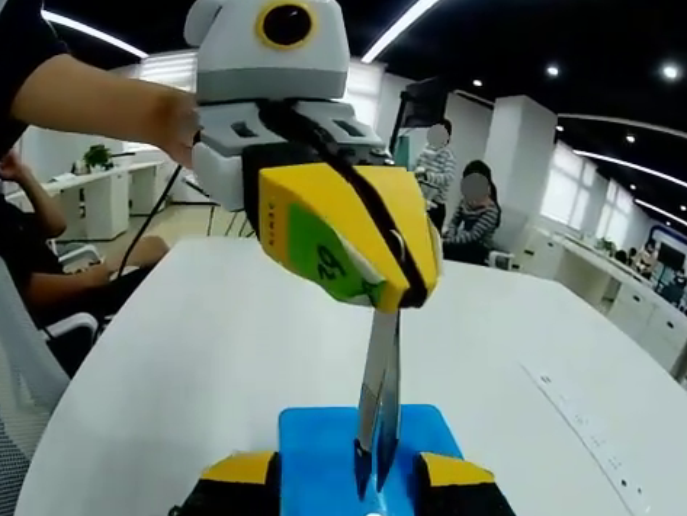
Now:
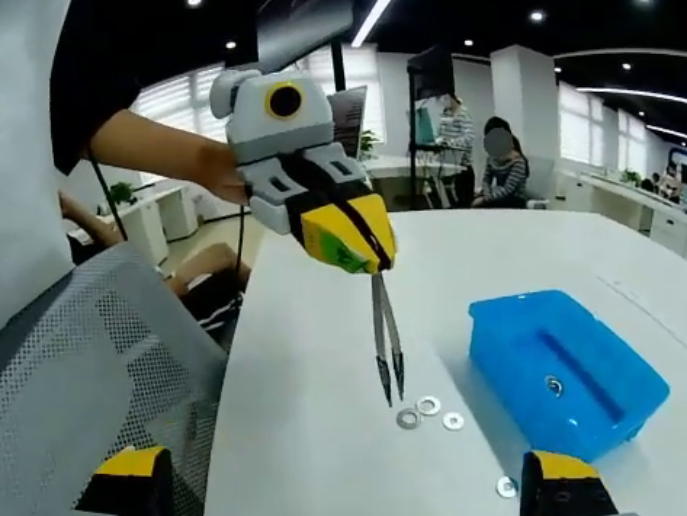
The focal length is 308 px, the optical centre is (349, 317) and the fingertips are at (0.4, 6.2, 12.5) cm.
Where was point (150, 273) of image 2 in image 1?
[5, 291]
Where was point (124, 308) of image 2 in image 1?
out of view
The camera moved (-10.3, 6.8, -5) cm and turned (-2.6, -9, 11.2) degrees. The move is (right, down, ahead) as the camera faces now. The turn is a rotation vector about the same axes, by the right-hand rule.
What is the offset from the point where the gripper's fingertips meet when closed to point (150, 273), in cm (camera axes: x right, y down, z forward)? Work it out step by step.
Same point in image 1: (5, 291)
Lens distortion: too large to triangulate
Depth by eye ~ 23.9 cm
Right of the camera ~ -18.4 cm
Down from the camera ~ -4.0 cm
From the fingertips = (right, down, depth) - fingertips = (-18.4, -4.0, 23.9) - (0.4, 6.2, 12.5) = (-18.8, -10.2, 11.4) cm
Is that point where the fingertips would close? no
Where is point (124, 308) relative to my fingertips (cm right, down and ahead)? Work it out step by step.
Same point in image 1: out of view, so can't triangulate
Depth by eye ~ 20.7 cm
Right of the camera ~ -18.8 cm
Down from the camera ~ -0.7 cm
From the fingertips = (right, down, depth) - fingertips = (-18.8, -0.7, 20.7) - (0.4, 6.2, 12.5) = (-19.2, -6.9, 8.2) cm
Is that point where the fingertips would close? no
